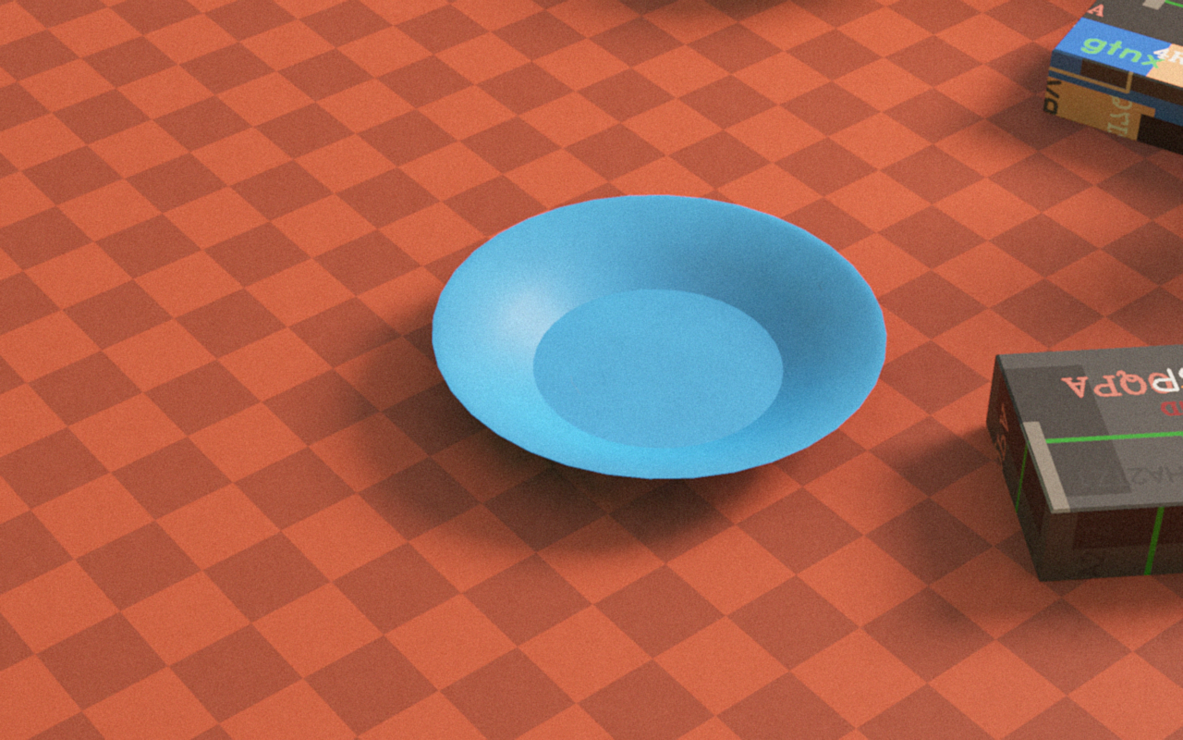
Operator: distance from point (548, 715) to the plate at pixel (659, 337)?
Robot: 16.8 centimetres.
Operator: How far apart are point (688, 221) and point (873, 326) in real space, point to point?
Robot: 8.5 centimetres.
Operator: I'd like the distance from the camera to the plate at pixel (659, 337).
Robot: 78.0 centimetres.
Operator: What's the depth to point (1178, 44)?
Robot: 87.7 centimetres.
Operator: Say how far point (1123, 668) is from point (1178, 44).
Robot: 30.1 centimetres.
